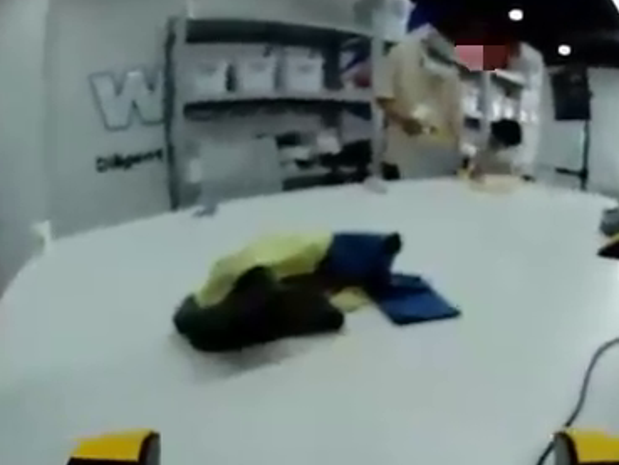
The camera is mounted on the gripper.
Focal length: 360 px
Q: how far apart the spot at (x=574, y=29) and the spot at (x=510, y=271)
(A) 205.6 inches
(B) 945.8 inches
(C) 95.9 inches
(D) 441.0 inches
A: A
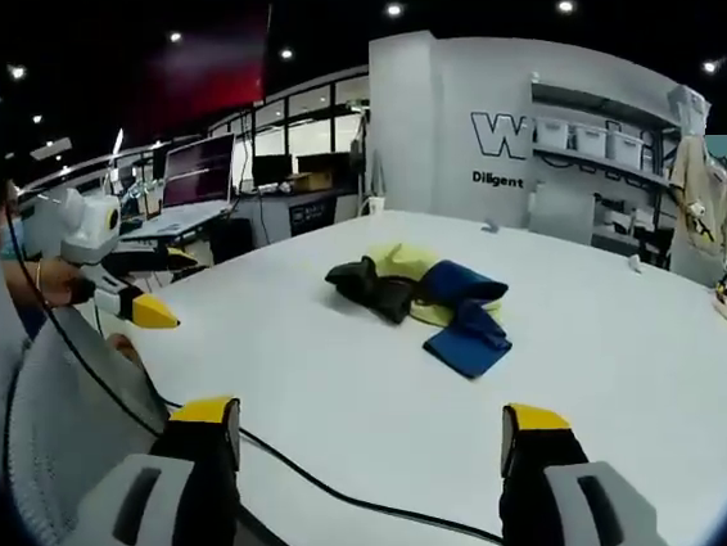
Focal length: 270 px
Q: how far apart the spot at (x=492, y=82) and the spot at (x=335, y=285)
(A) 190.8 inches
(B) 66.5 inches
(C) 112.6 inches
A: C
